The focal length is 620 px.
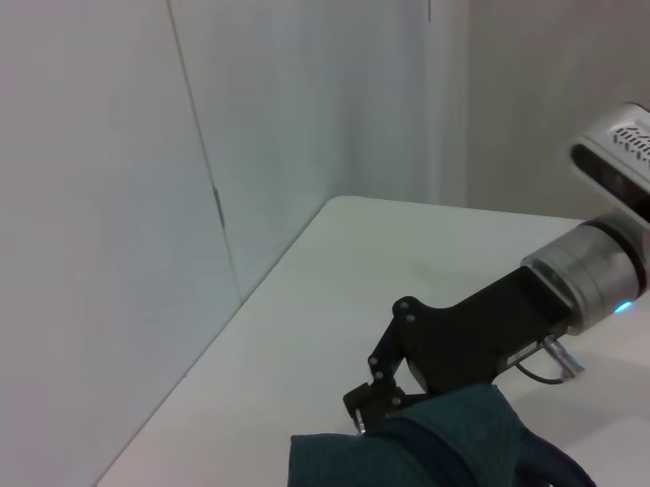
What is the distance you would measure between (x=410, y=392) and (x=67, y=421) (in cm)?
28.4

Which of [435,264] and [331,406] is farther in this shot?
[435,264]

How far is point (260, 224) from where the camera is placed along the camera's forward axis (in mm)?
696

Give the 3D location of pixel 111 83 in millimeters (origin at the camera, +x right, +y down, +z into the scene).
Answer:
(-154, -121, 463)

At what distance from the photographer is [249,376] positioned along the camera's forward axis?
1.940ft

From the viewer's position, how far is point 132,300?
0.52 m

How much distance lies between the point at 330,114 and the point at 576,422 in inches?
19.34

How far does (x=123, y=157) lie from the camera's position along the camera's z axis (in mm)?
485

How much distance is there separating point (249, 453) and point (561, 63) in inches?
49.44

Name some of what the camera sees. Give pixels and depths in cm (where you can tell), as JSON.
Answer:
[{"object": "pale wall", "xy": [103, 203], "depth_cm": 47.3}, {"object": "table", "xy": [306, 305], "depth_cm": 67.3}, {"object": "blue bag", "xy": [457, 441]}]

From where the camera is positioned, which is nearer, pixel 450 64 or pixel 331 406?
pixel 331 406

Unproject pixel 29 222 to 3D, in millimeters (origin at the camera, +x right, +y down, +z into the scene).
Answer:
(-192, -16, 415)

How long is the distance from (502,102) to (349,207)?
2.797ft

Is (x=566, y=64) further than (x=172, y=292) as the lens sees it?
Yes

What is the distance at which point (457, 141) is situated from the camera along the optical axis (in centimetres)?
150.8

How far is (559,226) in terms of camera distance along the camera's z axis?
75.5 cm

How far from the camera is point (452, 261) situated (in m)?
0.71

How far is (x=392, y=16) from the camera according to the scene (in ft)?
3.23
